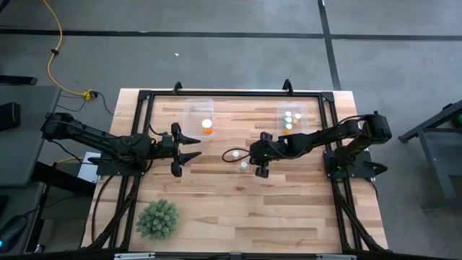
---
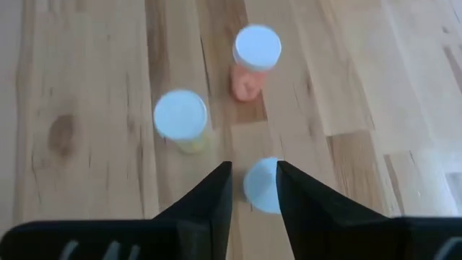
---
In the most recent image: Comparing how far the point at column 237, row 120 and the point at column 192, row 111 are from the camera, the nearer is the point at column 192, row 111.
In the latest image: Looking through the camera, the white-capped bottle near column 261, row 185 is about 0.109m away.
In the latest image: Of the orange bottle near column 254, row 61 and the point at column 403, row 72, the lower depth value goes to the orange bottle near column 254, row 61.
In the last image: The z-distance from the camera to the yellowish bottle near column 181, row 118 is 0.114m.
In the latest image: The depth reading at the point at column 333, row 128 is 0.184m.
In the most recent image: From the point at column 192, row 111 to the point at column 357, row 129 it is 0.137m.
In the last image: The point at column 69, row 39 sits 0.184m from the camera.
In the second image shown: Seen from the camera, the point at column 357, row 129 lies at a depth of 0.186m.
